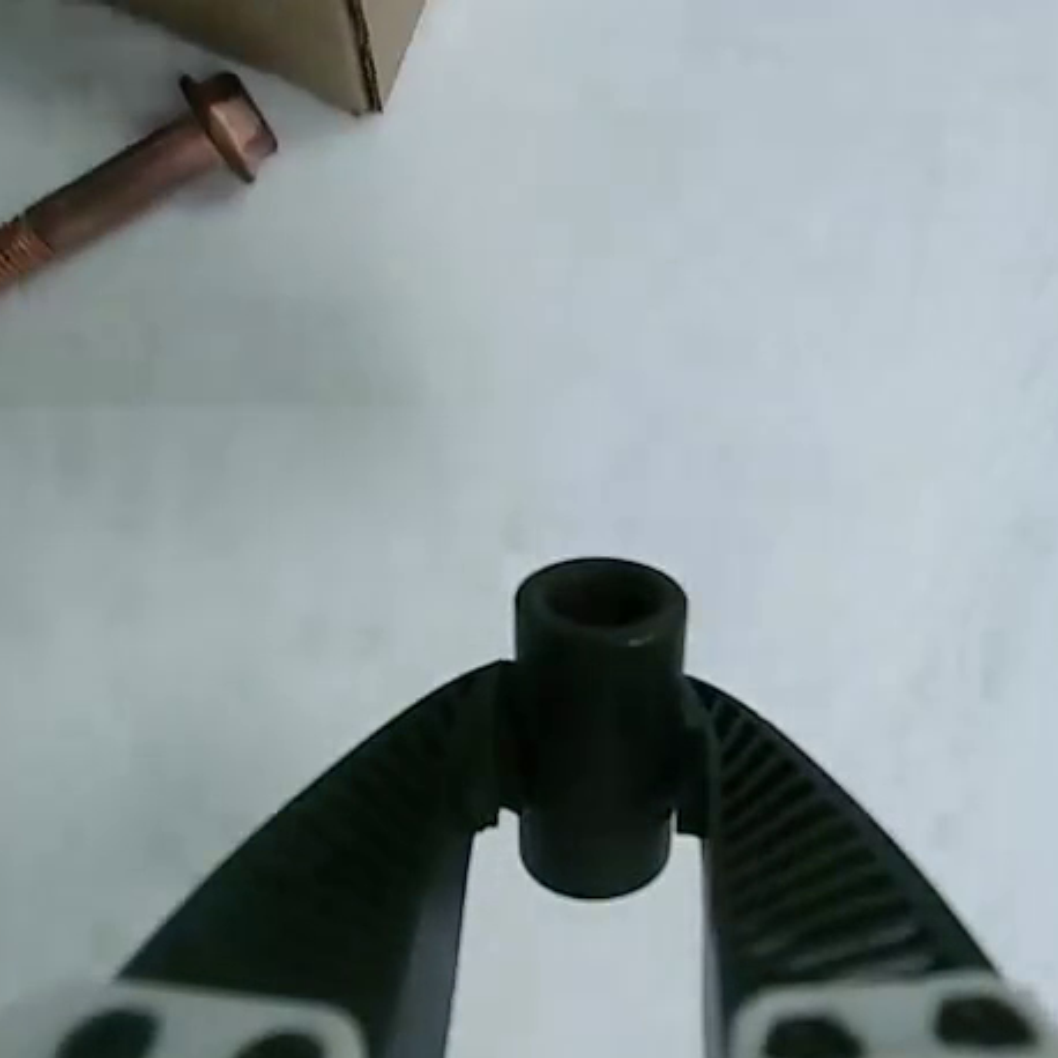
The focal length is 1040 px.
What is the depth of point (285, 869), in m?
0.094
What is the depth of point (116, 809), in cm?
20.1
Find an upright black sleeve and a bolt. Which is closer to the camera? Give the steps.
Upright black sleeve: at (599, 719), depth ≈ 11.8 cm
Bolt: at (82, 202), depth ≈ 19.2 cm
Comparison: 11.8 < 19.2
Closer to the camera: upright black sleeve
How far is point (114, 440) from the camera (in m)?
0.201
